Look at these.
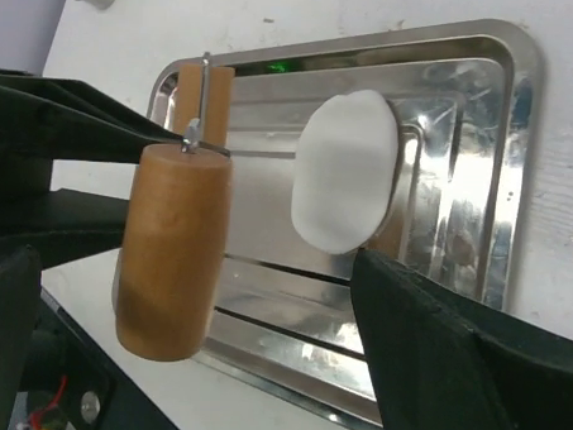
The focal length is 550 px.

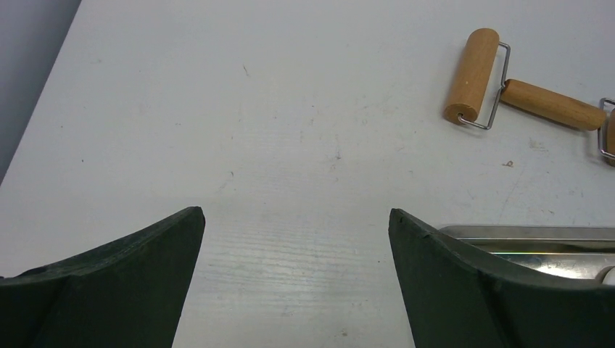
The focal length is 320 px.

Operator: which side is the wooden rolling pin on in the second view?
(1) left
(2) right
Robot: 2
